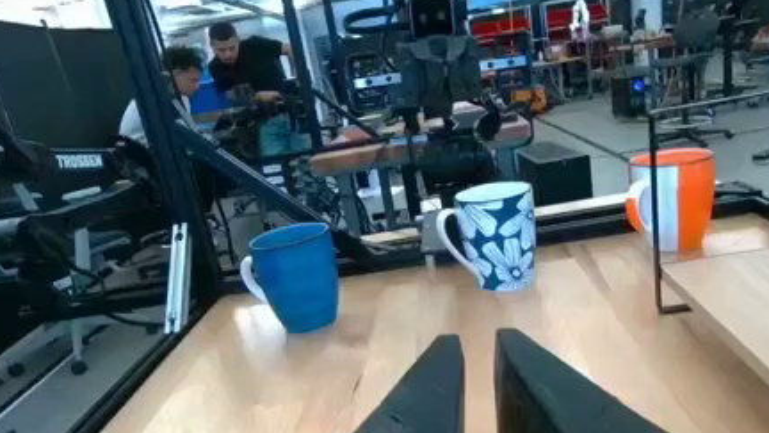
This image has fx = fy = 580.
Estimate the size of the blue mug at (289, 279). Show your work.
True size ≈ 12.1 cm
Edges: (280, 228), (300, 332)
Size in the image = √((300 - 280)² + (332 - 228)²) = 106 px
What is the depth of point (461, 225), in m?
0.639
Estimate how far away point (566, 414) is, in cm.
7.3
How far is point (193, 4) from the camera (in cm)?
437.7
